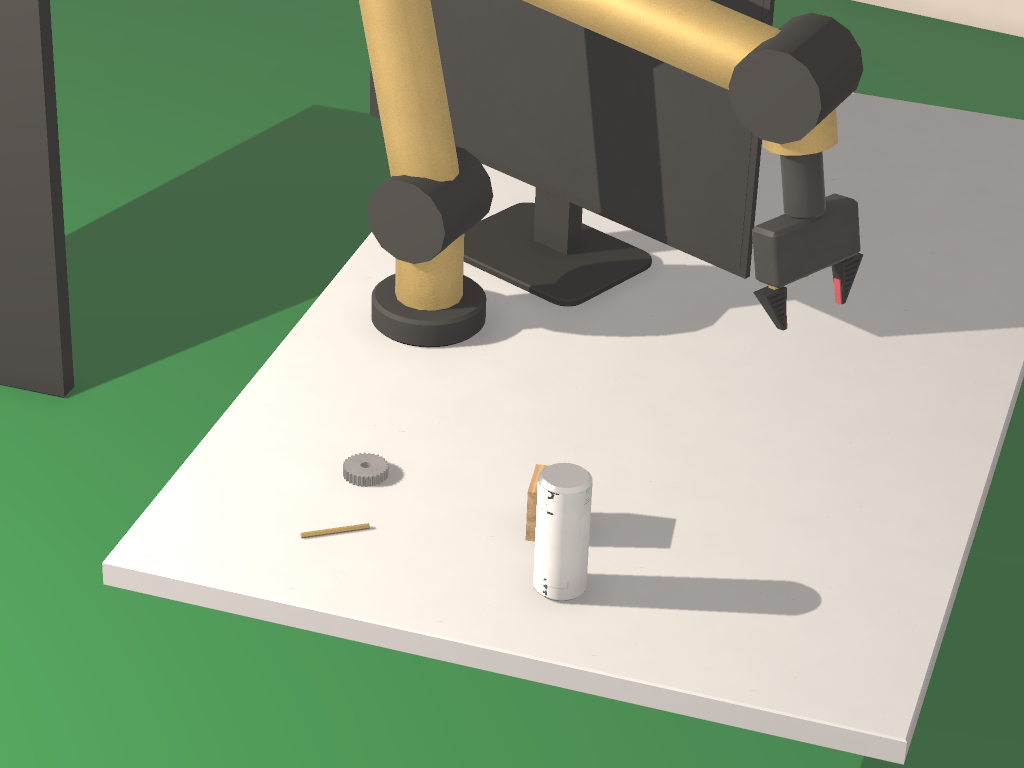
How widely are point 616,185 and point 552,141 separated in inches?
4.10

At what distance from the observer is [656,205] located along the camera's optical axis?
302.5cm

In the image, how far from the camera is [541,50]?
306.0 cm

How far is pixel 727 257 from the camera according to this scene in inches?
117.23

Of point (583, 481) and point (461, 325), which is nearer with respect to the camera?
point (583, 481)

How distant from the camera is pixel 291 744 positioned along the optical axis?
3.354 metres

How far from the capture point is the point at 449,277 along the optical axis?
9.782 ft

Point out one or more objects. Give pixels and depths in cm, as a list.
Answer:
- can (562, 531): 252.7 cm
- gear (365, 469): 274.6 cm

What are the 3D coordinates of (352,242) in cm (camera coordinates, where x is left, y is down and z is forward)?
(27.8, -24.6, 453.4)

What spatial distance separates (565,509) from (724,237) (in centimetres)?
57.2

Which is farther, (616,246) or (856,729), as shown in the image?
(616,246)

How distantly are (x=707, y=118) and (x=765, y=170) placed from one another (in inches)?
19.98

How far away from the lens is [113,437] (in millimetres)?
3969

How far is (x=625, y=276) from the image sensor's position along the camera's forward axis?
10.292 feet

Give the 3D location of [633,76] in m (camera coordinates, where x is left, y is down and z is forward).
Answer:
(-0.139, -0.351, 2.974)

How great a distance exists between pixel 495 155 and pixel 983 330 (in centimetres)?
62.5

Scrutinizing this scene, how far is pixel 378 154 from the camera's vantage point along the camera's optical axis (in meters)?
4.834
